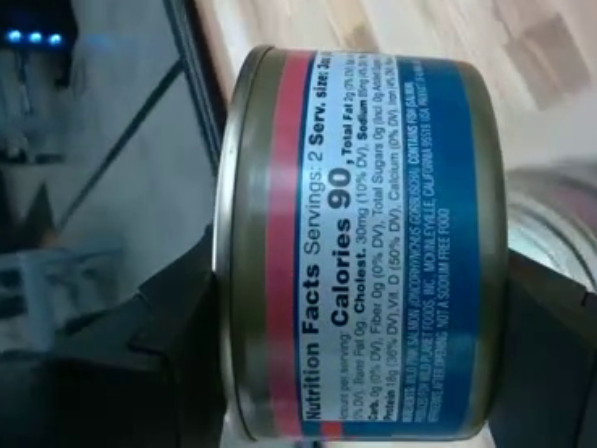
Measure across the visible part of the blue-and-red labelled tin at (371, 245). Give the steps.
True size ≈ 4.6 cm
Opposite edges: (215, 243), (505, 248)
Apparent size = √((505 − 215)² + (248 − 243)²) = 290 px
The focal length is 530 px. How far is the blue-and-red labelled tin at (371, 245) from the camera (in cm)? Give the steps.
Depth = focal length × true size ÷ apparent size = 530 × 4.6 ÷ 290 = 8.4 cm
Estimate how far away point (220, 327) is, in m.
0.080
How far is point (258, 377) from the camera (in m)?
0.085
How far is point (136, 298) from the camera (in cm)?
7.3
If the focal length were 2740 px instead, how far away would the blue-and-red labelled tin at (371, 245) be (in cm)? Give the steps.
Depth = focal length × true size ÷ apparent size = 2740 × 4.6 ÷ 290 = 43.5 cm
